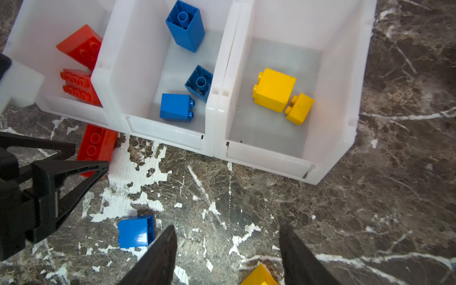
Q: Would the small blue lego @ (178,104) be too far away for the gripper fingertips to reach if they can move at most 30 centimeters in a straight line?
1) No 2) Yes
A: 1
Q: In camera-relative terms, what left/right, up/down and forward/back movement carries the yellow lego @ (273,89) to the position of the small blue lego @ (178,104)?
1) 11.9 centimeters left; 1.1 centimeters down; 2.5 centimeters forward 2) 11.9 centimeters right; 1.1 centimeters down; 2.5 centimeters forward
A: 1
